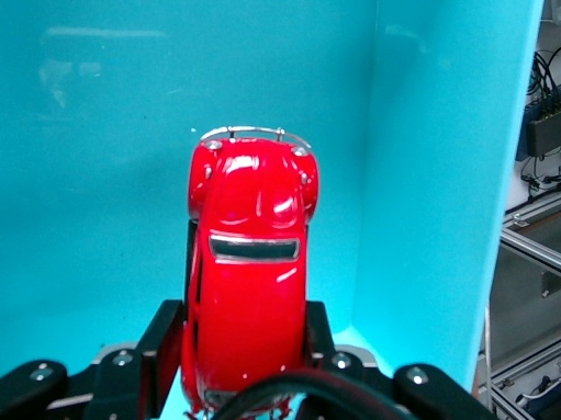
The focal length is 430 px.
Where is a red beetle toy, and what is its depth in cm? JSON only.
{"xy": [248, 267], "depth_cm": 13.1}
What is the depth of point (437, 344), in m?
0.235
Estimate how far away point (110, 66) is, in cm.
20.2
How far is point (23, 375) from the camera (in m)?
0.105
